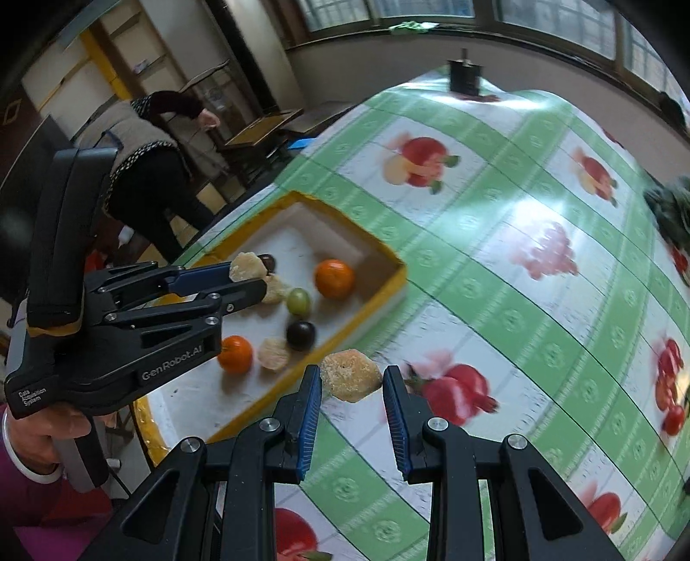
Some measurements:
> Tell me the distance between the camera and the point at column 229, row 305. Roughly is fine. Write numbers in words.
six inches
> What's the length of the vector from the point at column 481, row 309 to the point at column 517, row 414? Roughly is fine. Write numbers in words.
four inches
> From where the camera stands, is the point at column 322, row 161 or the point at column 481, row 309 closer?
the point at column 481, row 309
